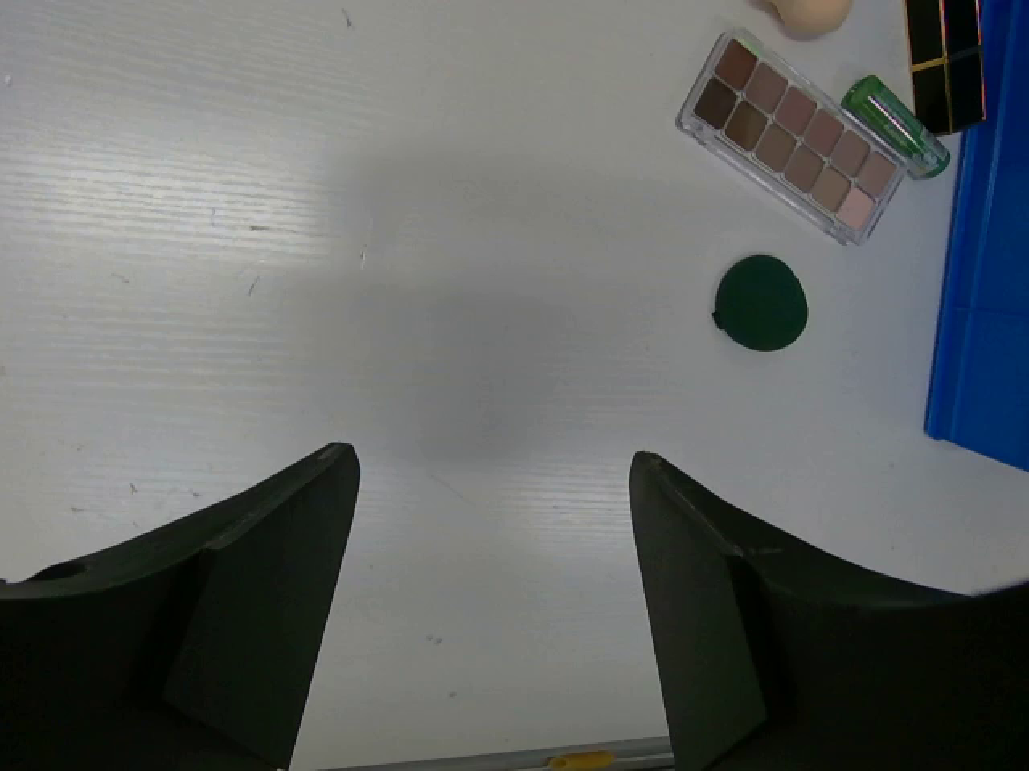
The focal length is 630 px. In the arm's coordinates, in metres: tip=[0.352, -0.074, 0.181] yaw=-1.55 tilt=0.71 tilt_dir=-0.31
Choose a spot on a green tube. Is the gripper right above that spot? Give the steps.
Green tube: pixel (894, 126)
Spot straight below the gripper: (411, 352)
Gap right in the picture ≈ 0.250 m
Gap up in the picture ≈ 0.115 m
Picture right, in the arm's axes = (cos(yaw), sin(yaw)) = (cos(-1.55), sin(-1.55)) = (0.021, -1.000)
Picture up, in the arm's axes = (-sin(yaw), cos(yaw)) = (1.000, 0.021)
Move = gap right · picture right + gap up · picture up = 0.250 · (0.021, -1.000) + 0.115 · (1.000, 0.021) = (0.120, -0.248) m
New position = tip + move = (0.352, -0.074) + (0.120, -0.248) = (0.472, -0.322) m
Distance to move = √(0.120² + (-0.248)²) = 0.276 m
Lined up (within 0.02 m)? 0.276 ≥ 0.02, so no
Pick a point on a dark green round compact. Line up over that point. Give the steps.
Dark green round compact: pixel (761, 301)
Spot straight below the gripper: (411, 352)
Gap right in the picture ≈ 0.189 m
Gap up in the picture ≈ 0.024 m
Picture right, in the arm's axes = (cos(yaw), sin(yaw)) = (cos(-1.55), sin(-1.55)) = (0.021, -1.000)
Picture up, in the arm's axes = (-sin(yaw), cos(yaw)) = (1.000, 0.021)
Move = gap right · picture right + gap up · picture up = 0.189 · (0.021, -1.000) + 0.024 · (1.000, 0.021) = (0.028, -0.188) m
New position = tip + move = (0.352, -0.074) + (0.028, -0.188) = (0.380, -0.262) m
Distance to move = √(0.028² + (-0.188)²) = 0.190 m
Lined up to begin with (within 0.02 m)? 0.190 ≥ 0.02, so no
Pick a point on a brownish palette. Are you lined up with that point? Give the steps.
Brownish palette: pixel (795, 137)
Spot straight below the gripper: (411, 352)
Gap right in the picture ≈ 0.198 m
Gap up in the picture ≈ 0.109 m
Picture right, in the arm's axes = (cos(yaw), sin(yaw)) = (cos(-1.55), sin(-1.55)) = (0.021, -1.000)
Picture up, in the arm's axes = (-sin(yaw), cos(yaw)) = (1.000, 0.021)
Move = gap right · picture right + gap up · picture up = 0.198 · (0.021, -1.000) + 0.109 · (1.000, 0.021) = (0.113, -0.196) m
New position = tip + move = (0.352, -0.074) + (0.113, -0.196) = (0.465, -0.270) m
Distance to move = √(0.113² + (-0.196)²) = 0.226 m
Lined up (within 0.02 m)? 0.226 ≥ 0.02, so no
